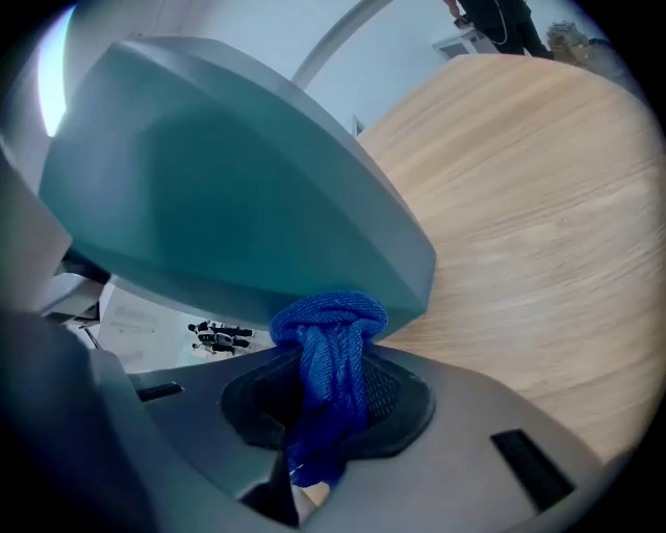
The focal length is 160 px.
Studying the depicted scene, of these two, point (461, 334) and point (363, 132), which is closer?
point (461, 334)

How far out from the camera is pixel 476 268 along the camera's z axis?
122 mm

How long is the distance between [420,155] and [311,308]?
336 millimetres

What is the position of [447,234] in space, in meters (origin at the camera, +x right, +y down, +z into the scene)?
(0.139, -0.035, 0.159)

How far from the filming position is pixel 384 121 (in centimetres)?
48.1

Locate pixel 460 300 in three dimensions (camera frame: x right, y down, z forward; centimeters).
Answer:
(12.7, 3.5, 12.6)

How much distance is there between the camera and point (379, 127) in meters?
0.495

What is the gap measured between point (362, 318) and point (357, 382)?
3.7 centimetres

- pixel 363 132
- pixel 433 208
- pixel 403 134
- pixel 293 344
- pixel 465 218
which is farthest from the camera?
pixel 363 132

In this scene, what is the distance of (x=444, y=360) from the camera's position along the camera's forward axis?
0.379 feet

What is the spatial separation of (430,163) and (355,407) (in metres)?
0.332

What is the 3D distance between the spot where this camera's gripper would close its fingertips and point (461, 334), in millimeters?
130

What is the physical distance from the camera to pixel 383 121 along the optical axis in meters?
0.491

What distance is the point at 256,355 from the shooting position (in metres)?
0.073

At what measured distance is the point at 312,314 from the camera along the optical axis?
94mm

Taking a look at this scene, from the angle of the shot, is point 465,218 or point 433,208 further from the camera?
point 433,208

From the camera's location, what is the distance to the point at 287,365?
71mm

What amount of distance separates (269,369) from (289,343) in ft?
0.090

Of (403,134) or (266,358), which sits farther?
(403,134)

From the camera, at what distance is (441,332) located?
0.430 feet

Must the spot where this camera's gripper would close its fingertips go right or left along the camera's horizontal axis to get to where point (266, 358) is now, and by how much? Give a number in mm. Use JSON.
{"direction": "left", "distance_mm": 25}

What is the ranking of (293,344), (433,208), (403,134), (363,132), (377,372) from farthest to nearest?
1. (363,132)
2. (403,134)
3. (433,208)
4. (293,344)
5. (377,372)

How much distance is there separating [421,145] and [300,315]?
379mm

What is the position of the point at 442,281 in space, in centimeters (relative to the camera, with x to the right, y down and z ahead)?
(12.0, 1.8, 14.7)

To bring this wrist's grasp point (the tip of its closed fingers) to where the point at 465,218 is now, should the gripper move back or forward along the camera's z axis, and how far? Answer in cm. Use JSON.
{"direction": "forward", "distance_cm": 3.9}

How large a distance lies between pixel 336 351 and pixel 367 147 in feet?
2.142

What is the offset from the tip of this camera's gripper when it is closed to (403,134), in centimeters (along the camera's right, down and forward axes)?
(20.1, -39.7, 21.9)
